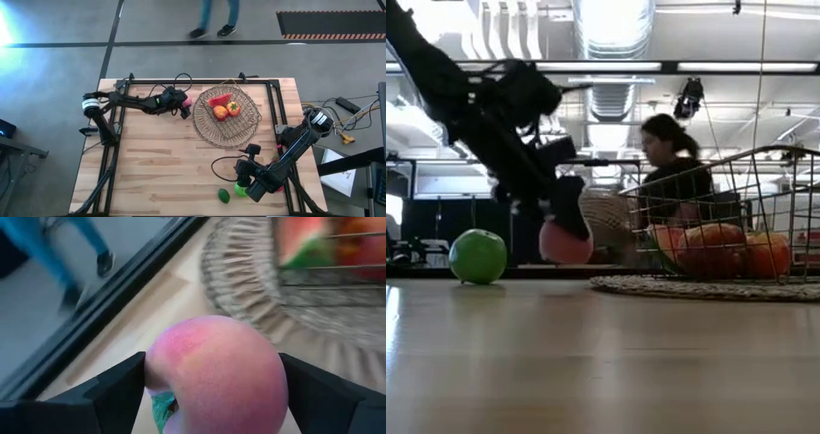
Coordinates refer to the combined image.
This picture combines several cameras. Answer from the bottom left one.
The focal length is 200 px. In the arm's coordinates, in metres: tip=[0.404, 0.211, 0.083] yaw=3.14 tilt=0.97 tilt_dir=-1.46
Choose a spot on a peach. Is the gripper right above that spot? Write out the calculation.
Peach: at (217, 374)
Going straight down, the gripper lands at: (212, 361)
Gap right in the picture ≈ 0.003 m
Gap up in the picture ≈ -0.018 m
Picture right, in the arm's axes = (cos(yaw), sin(yaw)) = (cos(3.14), sin(3.14)) = (-1.000, 0.002)
Picture up, in the arm's axes = (-sin(yaw), cos(yaw)) = (-0.002, -1.000)
Move = gap right × picture right + gap up × picture up = 0.003 × (-1.000, 0.002) + (-0.018) × (-0.002, -1.000) = (-0.003, 0.018) m
Target = tip + move = (0.404, 0.211) + (-0.003, 0.018) = (0.401, 0.229) m
Length of the move = √((-0.003)² + 0.018²) = 0.018 m
Lined up (within 0.02 m)? 0.018 < 0.02, so yes
